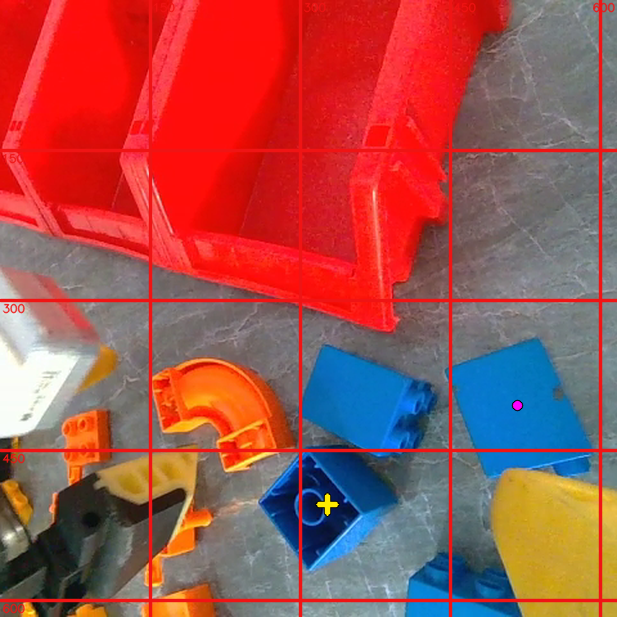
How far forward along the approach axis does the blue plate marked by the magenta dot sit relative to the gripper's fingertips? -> About 6.3 cm
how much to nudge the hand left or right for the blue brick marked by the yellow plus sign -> Right: 3.2 cm
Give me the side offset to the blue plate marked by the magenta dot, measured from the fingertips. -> Right: 9.0 cm
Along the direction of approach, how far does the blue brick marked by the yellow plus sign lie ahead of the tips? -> About 6.6 cm
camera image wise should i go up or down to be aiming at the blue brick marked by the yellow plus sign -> Down
